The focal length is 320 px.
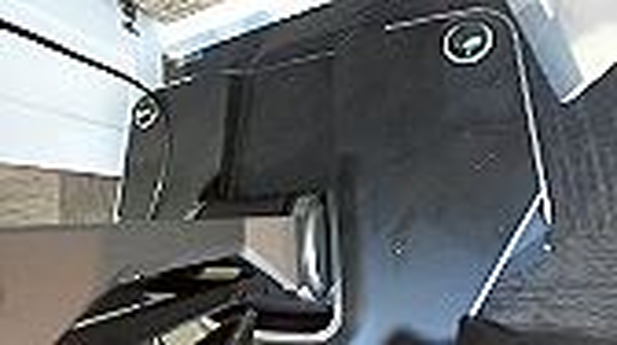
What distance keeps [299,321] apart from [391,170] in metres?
0.23

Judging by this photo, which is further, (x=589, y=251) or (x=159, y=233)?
(x=589, y=251)

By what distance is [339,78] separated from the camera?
474 millimetres

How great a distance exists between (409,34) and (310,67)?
0.560 feet

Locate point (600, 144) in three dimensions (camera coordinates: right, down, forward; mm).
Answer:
(535, -54, 566)

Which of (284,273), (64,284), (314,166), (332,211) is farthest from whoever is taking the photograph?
(314,166)

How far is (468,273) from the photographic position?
1.172 ft

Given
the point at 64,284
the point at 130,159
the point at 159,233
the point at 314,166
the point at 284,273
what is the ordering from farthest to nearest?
the point at 130,159
the point at 314,166
the point at 284,273
the point at 159,233
the point at 64,284

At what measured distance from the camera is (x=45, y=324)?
134 millimetres

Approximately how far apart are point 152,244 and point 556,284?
688 mm

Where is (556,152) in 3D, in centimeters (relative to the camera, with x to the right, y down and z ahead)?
(47.4, -4.3, 58.8)

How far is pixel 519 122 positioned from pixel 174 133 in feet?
1.72

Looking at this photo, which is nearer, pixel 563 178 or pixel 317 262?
pixel 317 262

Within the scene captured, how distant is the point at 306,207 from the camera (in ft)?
1.20

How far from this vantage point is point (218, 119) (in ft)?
1.79

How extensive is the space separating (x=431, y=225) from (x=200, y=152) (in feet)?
1.24

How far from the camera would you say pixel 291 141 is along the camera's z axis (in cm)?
51.5

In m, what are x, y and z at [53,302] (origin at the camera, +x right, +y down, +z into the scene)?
(-0.106, 0.055, 0.136)

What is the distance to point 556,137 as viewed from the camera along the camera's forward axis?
0.58 m

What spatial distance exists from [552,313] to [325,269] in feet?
1.60

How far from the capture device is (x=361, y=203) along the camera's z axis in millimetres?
417

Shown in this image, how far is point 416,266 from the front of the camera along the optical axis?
378 mm

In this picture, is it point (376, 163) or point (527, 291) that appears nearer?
point (376, 163)
